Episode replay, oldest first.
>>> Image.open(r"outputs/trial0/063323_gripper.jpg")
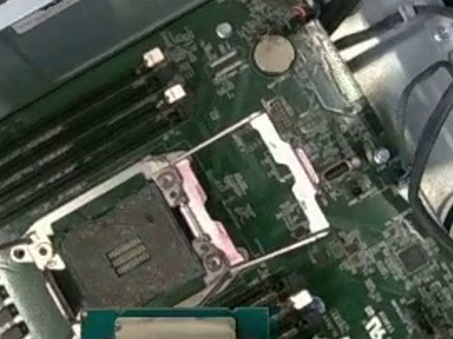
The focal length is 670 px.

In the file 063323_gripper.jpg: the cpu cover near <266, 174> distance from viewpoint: 0.338 m
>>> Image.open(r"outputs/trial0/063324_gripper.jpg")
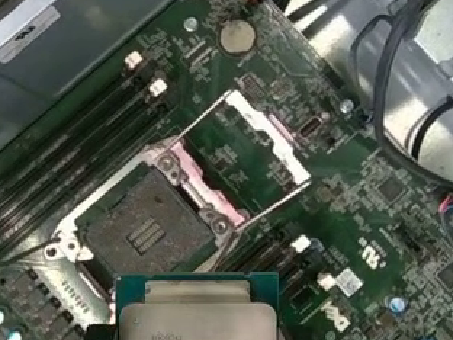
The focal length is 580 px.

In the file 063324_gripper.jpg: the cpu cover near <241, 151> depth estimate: 0.332 m
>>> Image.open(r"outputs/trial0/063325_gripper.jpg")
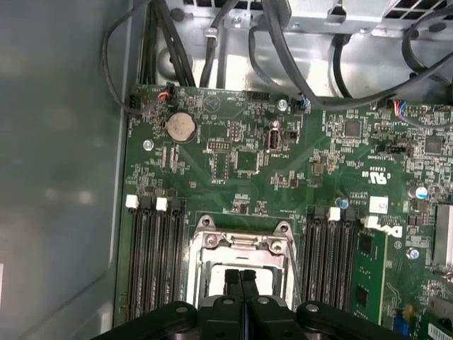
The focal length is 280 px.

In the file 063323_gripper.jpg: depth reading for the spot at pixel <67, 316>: 0.318 m
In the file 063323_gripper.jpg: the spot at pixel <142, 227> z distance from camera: 0.326 m
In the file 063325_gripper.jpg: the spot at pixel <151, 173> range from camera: 0.204 m
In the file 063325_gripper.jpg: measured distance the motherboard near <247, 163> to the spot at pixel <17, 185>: 0.136 m
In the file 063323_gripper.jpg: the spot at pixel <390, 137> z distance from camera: 0.352 m
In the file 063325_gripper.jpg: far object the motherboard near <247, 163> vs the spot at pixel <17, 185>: The motherboard near <247, 163>
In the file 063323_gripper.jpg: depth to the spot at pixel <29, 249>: 0.321 m
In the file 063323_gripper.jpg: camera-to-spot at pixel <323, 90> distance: 0.343 m
